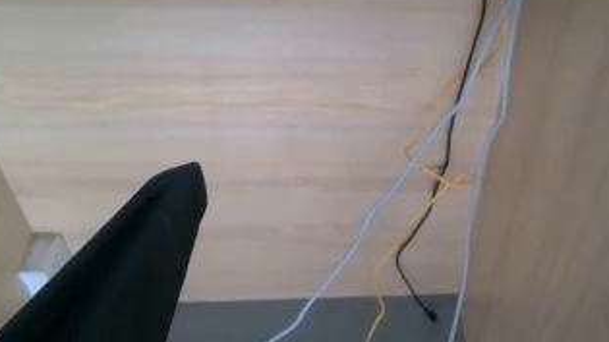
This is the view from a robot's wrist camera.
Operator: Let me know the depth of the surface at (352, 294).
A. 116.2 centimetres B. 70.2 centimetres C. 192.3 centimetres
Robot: A
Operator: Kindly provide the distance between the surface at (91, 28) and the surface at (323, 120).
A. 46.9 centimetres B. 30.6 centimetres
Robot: B
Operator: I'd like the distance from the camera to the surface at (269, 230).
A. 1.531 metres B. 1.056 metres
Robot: B
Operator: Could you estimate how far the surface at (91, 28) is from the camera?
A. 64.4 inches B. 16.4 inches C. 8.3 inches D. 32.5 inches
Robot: D
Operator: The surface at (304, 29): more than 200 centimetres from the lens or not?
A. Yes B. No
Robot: B
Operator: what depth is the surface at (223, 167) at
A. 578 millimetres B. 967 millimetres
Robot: B
